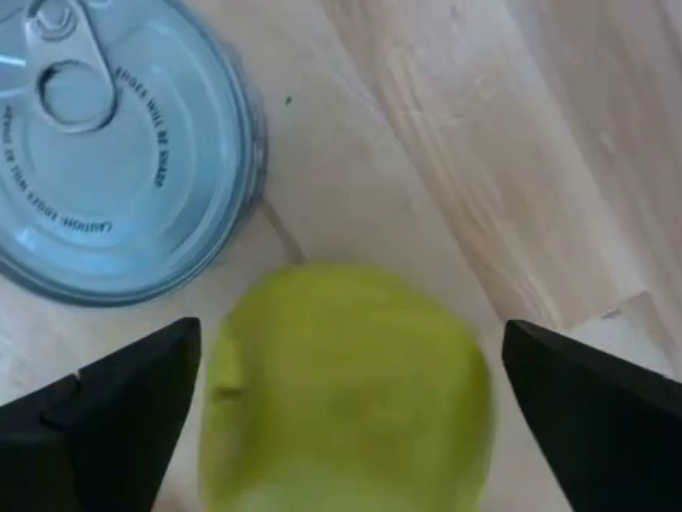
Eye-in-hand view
Please tell me the depth of the surface at <100, 407> as seen from the camera.

Around 0.063 metres.

From where this photo was taken, how far away is the surface at <135, 256>?

Roughly 0.119 metres.

Please tell me the depth of the surface at <6, 269> as seen from the camera.

The camera is 0.120 metres from the surface at <6, 269>.

